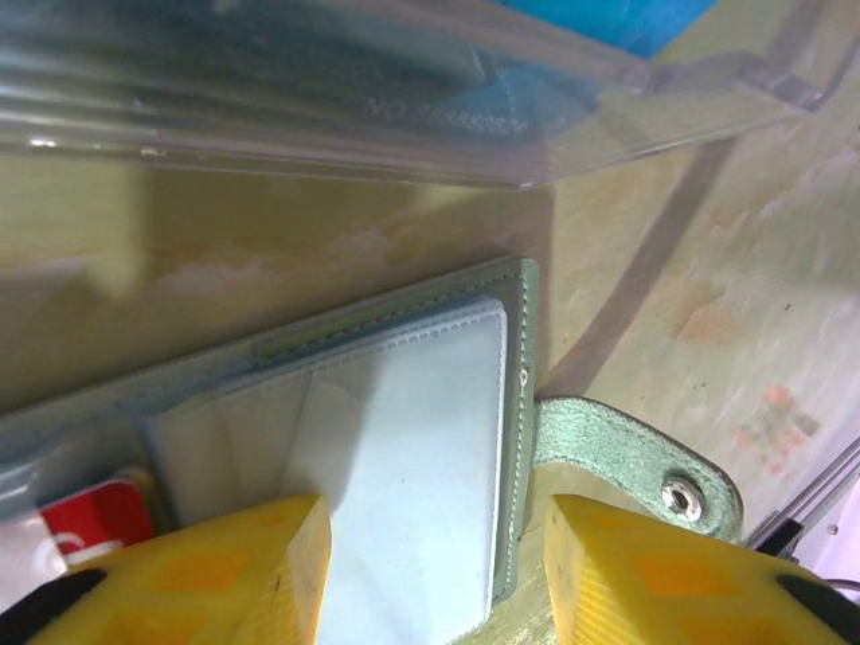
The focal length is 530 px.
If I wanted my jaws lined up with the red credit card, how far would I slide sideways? 43 millimeters left
